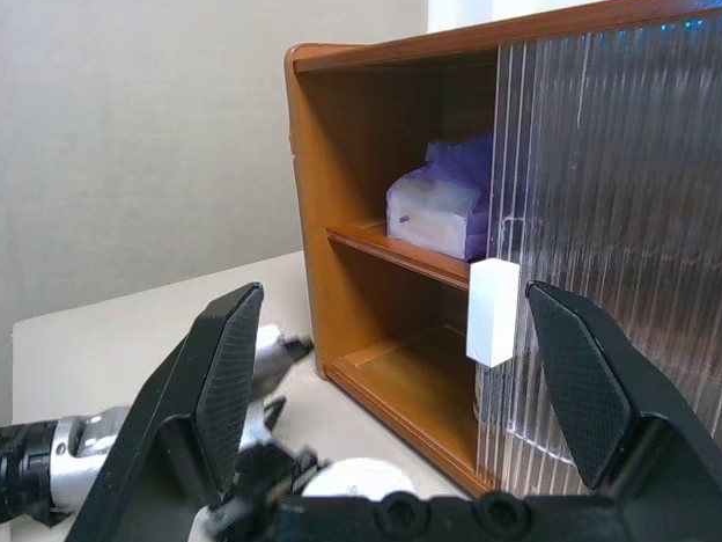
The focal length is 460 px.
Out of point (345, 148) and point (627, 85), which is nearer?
point (627, 85)

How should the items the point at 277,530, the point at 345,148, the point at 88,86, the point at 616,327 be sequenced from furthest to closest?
1. the point at 88,86
2. the point at 345,148
3. the point at 616,327
4. the point at 277,530

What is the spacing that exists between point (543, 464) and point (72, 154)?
875mm

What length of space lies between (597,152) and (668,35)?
0.045 metres

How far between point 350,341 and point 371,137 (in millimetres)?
190

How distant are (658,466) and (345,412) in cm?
36.8

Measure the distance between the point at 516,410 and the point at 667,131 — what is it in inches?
6.50

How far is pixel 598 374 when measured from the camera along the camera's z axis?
77 mm

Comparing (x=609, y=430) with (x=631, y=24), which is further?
(x=631, y=24)

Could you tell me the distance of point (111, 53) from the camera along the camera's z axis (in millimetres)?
785

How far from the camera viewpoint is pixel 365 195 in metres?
0.394

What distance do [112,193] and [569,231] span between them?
862mm

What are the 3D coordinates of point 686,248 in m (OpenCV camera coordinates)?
(0.125, -0.009, 0.174)

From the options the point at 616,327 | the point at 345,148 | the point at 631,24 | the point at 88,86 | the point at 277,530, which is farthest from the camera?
the point at 88,86

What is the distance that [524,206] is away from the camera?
0.220 m

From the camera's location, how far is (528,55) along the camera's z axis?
0.197 meters

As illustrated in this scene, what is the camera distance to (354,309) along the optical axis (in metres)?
0.428

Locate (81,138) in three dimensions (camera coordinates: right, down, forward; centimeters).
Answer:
(-49.4, -23.5, 79.6)

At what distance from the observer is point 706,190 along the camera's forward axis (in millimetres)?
165

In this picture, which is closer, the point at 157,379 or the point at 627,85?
the point at 157,379

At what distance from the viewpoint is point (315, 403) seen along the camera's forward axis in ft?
1.421

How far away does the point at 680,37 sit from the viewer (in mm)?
155

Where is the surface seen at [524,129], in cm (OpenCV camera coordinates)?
(7.5, -6.5, 20.9)
